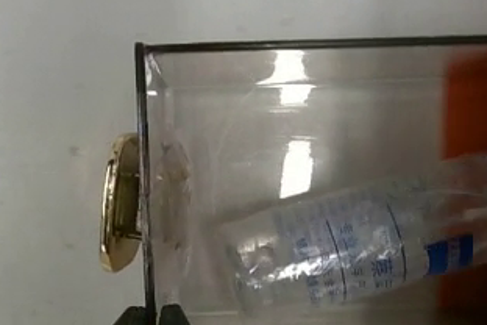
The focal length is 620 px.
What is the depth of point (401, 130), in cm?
20.6
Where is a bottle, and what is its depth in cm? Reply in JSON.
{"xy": [334, 249], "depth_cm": 17.5}
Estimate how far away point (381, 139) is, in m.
0.206
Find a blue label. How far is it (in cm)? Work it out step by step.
Position in the image: (448, 253)
Edge pixels: (429, 260), (472, 249)
Size in pixels = sqrt((472 - 429)^2 + (260 - 249)^2) = 44 px
Physical size ≈ 1.2 cm
Depth = focal length * physical size / size in pixels = 620 * 1.2 / 44 = 16.9 cm
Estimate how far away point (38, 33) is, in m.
0.210
